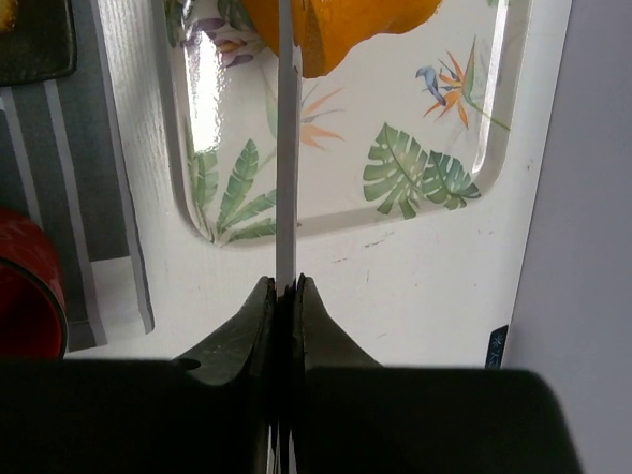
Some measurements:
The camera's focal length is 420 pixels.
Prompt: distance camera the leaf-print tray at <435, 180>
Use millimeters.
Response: Roughly 390 mm.

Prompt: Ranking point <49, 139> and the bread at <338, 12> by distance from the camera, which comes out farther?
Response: Point <49, 139> is the farther one.

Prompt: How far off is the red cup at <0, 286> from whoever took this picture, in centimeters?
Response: Somewhere near 23.9 cm.

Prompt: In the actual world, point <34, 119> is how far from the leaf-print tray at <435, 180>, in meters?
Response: Just about 0.312 m.

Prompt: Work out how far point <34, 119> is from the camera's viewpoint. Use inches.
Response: Around 8.8 in.

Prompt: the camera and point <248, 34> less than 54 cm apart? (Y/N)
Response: Y

